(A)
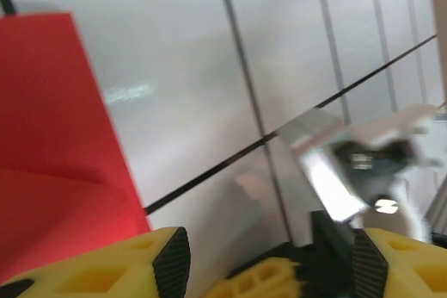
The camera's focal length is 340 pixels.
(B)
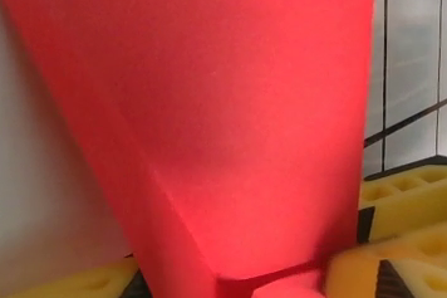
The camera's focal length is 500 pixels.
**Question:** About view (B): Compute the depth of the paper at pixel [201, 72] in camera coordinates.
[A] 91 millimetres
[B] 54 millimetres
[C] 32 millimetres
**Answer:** A

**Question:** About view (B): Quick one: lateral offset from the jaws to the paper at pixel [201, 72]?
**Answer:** 12 millimetres left

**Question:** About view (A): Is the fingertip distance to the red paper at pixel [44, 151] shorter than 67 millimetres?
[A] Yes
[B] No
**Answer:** B

